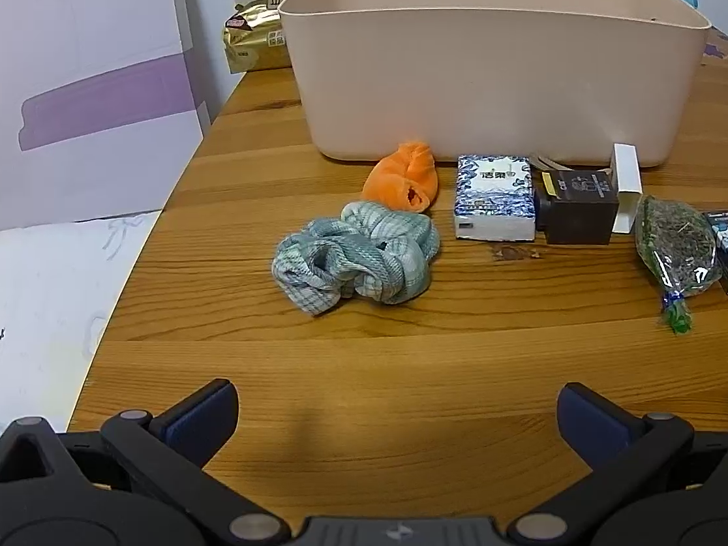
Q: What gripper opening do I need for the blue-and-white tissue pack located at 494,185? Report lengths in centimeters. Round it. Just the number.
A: 5
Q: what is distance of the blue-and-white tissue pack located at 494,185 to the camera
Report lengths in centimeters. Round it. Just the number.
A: 29
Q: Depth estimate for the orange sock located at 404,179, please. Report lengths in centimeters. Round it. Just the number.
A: 29
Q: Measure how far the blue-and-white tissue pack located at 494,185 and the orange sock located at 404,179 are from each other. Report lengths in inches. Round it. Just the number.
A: 2
